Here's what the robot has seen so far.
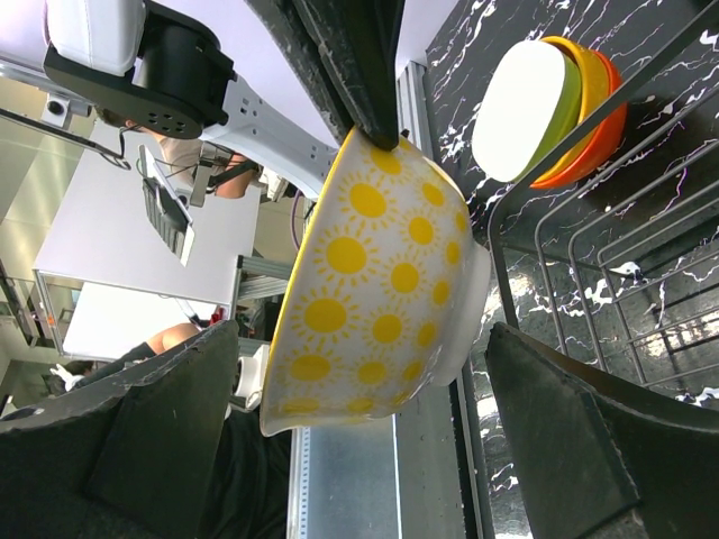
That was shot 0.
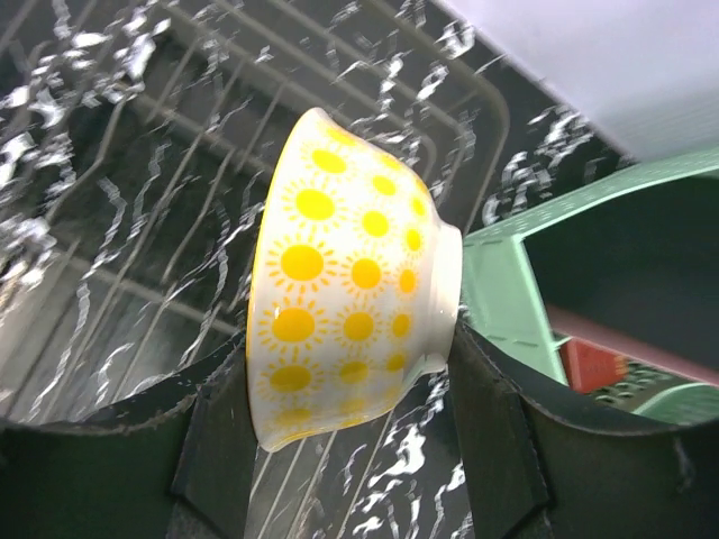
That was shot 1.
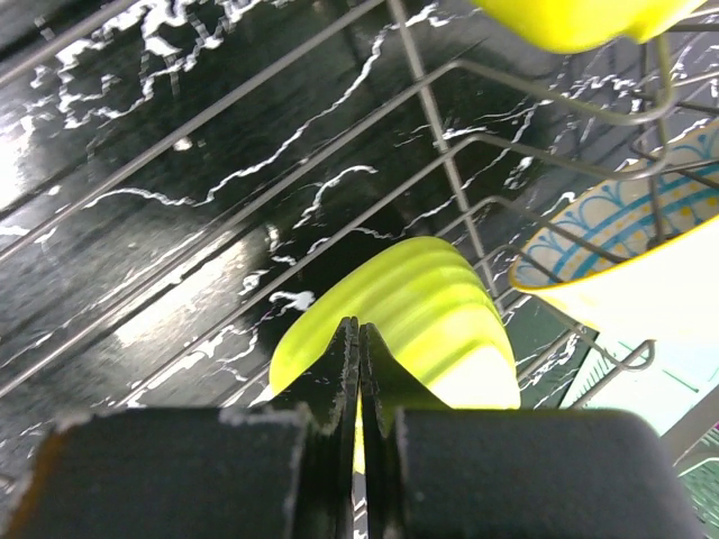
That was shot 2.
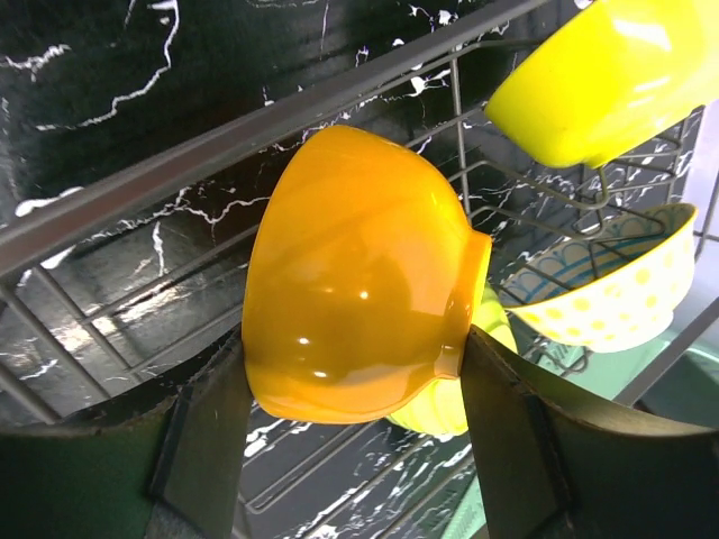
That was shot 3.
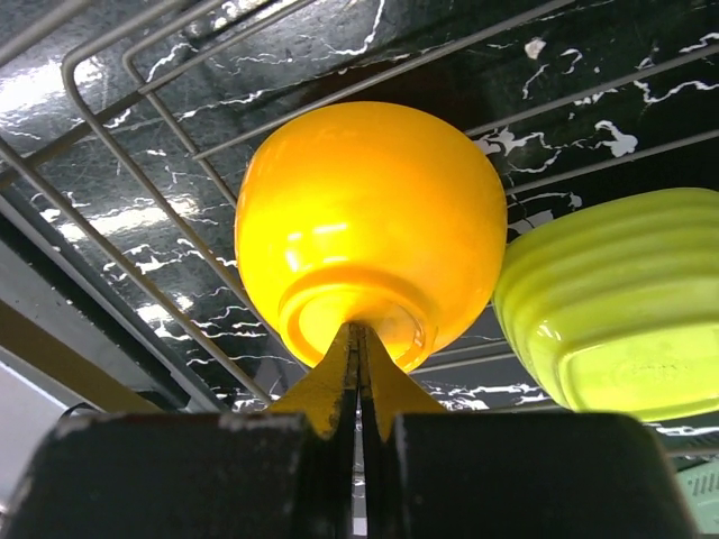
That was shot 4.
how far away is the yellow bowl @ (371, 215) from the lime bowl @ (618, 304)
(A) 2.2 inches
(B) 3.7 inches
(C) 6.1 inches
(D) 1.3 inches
B
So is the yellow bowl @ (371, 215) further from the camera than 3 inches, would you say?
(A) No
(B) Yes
B
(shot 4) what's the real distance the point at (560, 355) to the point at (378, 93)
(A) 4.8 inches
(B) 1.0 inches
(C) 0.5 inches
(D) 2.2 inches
A
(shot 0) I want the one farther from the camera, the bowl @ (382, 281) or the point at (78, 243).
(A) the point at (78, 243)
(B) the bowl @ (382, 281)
A
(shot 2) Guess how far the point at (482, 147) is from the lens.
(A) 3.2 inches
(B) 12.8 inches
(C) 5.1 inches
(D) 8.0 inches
D
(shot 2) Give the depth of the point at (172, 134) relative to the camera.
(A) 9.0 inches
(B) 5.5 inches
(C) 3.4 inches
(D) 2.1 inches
B
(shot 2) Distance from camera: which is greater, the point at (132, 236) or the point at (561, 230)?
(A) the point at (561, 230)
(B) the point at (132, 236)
A
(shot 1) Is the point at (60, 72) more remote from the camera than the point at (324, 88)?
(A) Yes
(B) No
B
